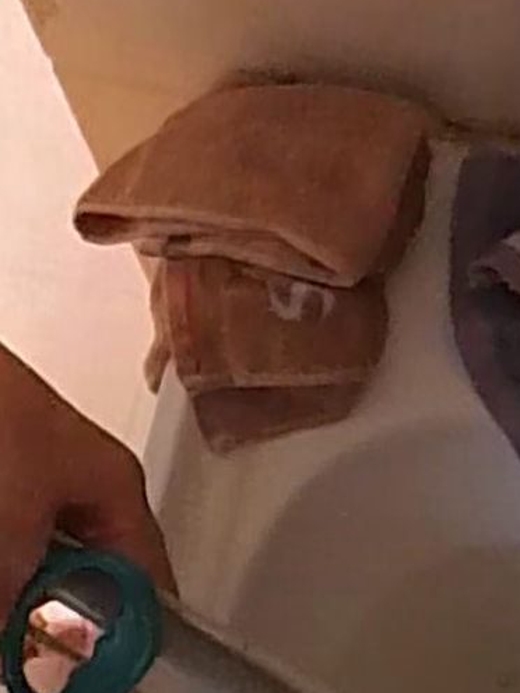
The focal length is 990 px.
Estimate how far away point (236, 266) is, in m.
0.52
